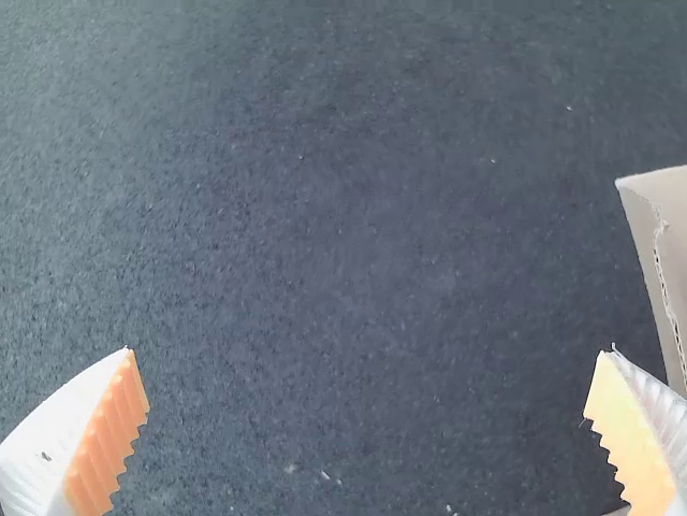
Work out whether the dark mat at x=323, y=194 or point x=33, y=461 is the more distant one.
Probably the dark mat at x=323, y=194.
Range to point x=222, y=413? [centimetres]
It's 27.1 centimetres away.
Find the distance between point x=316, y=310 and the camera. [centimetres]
Approximately 28.6 centimetres.
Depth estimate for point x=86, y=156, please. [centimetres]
Close to 32.7 centimetres.
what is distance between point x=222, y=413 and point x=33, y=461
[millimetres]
Around 189 millimetres, point to point.
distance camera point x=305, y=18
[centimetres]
Its depth is about 35.0 centimetres.
